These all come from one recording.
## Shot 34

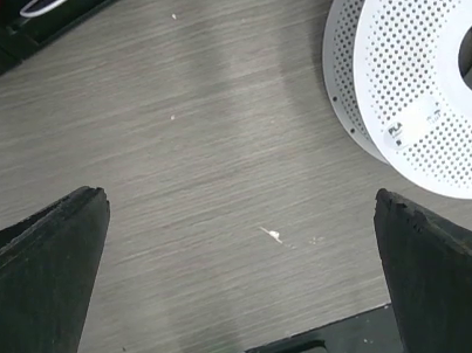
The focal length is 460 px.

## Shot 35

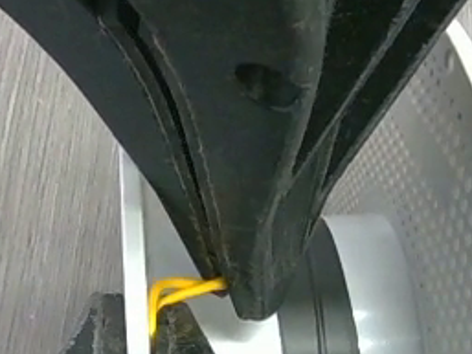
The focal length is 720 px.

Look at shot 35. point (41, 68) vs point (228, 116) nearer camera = Point (228, 116).
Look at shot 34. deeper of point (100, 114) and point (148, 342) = Point (148, 342).
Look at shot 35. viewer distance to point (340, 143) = 139 millimeters.
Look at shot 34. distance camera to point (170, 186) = 358 millimeters.
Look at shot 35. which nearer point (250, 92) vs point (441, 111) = Point (250, 92).
